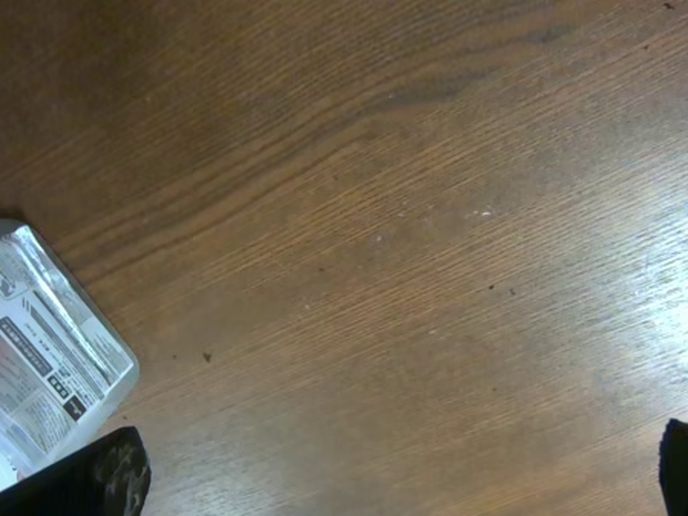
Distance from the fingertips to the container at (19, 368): 20 centimeters.
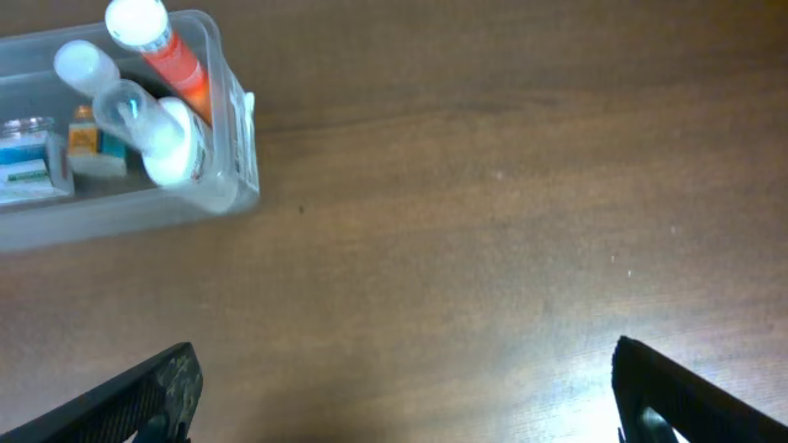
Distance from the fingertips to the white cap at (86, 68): 28 centimeters.
